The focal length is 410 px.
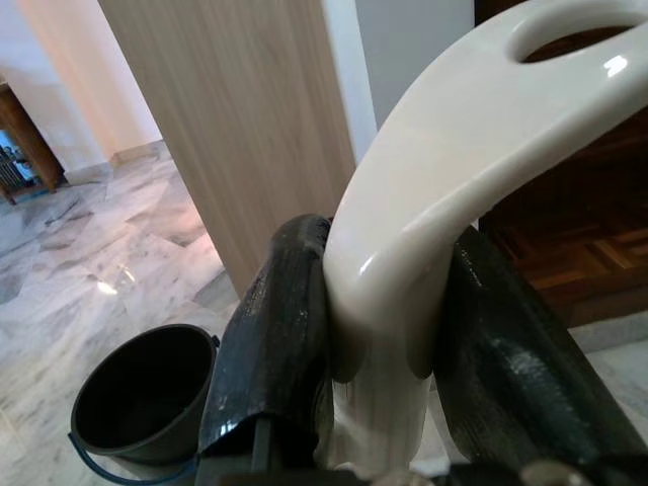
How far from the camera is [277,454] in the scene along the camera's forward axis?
7.5 centimetres

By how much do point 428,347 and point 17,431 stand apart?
1.485 meters

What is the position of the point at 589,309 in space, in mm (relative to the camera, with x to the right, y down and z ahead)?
(536, 148, 824)

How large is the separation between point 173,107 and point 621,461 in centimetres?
106.8

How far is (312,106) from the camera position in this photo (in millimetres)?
1016

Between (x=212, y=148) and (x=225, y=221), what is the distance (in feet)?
0.724

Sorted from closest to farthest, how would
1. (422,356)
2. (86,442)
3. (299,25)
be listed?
(422,356), (86,442), (299,25)

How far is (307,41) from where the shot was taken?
0.933 m

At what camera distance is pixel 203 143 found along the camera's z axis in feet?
3.423

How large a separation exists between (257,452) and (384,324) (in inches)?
1.39

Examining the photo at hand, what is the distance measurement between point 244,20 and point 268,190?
0.420 m

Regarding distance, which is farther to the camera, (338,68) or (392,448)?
(338,68)

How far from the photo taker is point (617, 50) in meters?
0.075

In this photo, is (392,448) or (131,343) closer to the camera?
(392,448)

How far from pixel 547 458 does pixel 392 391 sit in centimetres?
3.0

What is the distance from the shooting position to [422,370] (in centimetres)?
7.6

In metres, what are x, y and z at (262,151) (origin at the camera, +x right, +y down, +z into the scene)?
(-0.161, -0.221, 1.070)

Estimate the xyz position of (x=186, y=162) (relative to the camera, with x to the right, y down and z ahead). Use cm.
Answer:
(-35.9, -19.2, 106.9)

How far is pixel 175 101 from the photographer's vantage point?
3.227 feet

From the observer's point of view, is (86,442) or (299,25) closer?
(86,442)

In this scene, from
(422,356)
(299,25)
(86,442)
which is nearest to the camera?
(422,356)

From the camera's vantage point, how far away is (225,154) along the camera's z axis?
3.494 feet

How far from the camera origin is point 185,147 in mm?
1046
